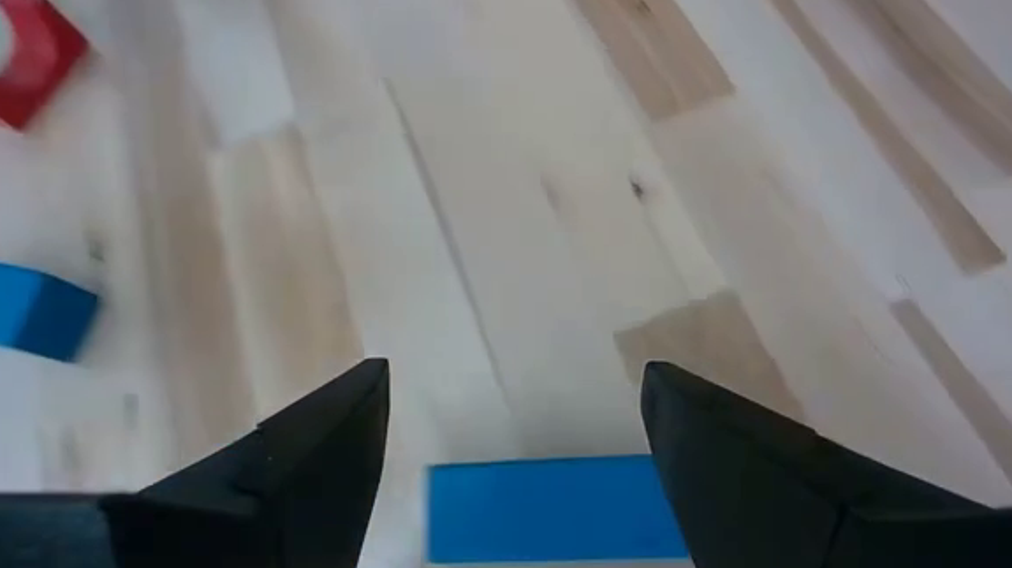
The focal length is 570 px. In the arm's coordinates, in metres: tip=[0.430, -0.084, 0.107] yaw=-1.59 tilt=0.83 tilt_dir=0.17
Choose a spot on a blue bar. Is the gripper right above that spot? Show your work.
Blue bar: at (555, 509)
Spot straight below the gripper: (553, 458)
Error right in the image ≈ -0.001 m
Error up in the image ≈ -0.015 m
Image right, in the arm's axes = (cos(yaw), sin(yaw)) = (cos(-1.59), sin(-1.59)) = (-0.019, -1.000)
Image up, in the arm's axes = (-sin(yaw), cos(yaw)) = (1.000, -0.019)
Move = error right × image right + error up × image up = -0.001 × (-0.019, -1.000) + (-0.015) × (1.000, -0.019) = (-0.015, 0.001) m
Goal = tip + move = (0.430, -0.084) + (-0.015, 0.001) = (0.415, -0.083) m
Distance to move = √((-0.015)² + 0.001²) = 0.015 m
Lined up (within 0.02 m)? 0.015 < 0.02, so yes
